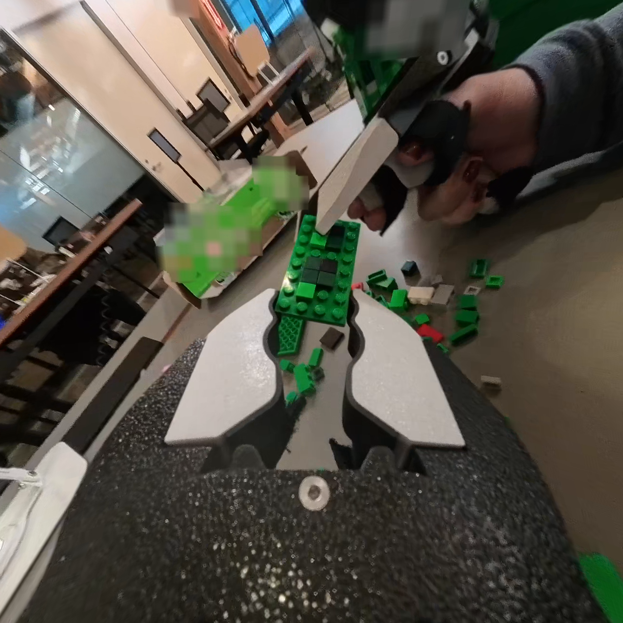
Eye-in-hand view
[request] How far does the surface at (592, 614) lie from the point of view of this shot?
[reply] 0.040 m
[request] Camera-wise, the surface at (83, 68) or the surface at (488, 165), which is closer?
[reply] The surface at (488, 165)
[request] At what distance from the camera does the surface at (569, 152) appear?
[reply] 0.166 m
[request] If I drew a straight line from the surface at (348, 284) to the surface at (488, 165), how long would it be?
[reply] 0.142 m
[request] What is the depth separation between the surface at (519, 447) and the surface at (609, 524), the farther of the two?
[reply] 0.032 m
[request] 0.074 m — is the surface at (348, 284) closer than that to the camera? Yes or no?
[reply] No
